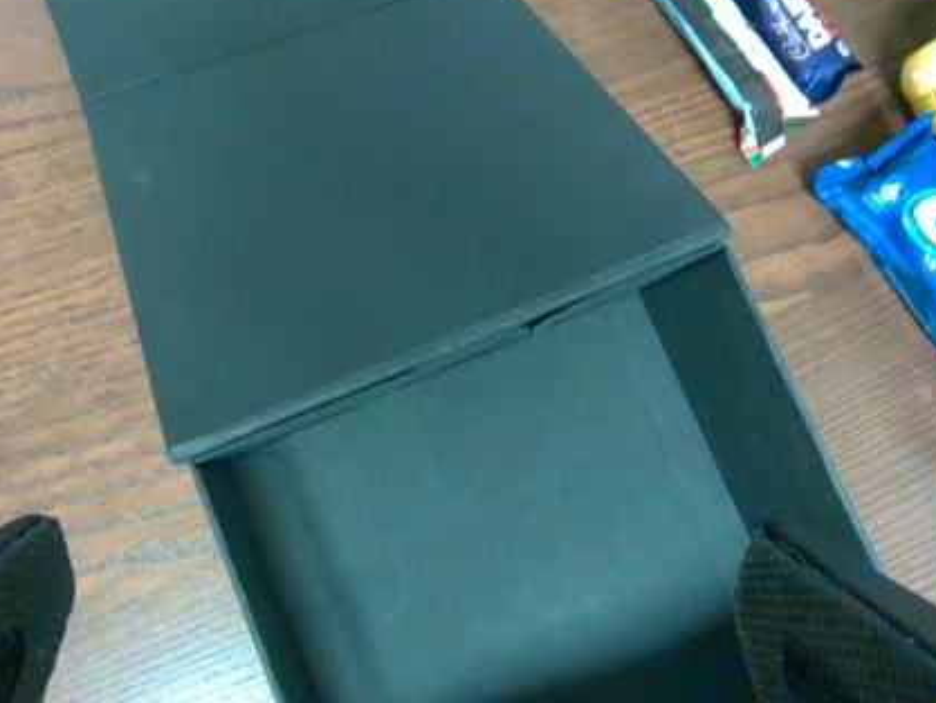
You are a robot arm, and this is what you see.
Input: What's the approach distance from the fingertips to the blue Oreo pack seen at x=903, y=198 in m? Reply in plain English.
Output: Roughly 0.229 m ahead of the tips.
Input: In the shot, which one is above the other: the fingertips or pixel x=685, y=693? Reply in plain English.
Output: The fingertips appear above pixel x=685, y=693 in the shot.
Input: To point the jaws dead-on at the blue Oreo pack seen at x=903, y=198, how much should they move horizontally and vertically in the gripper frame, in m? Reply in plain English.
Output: You'd move 0.218 m right and 0.026 m down.
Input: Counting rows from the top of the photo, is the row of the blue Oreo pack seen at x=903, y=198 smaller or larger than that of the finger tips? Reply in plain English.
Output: The row number is smaller for the blue Oreo pack seen at x=903, y=198.
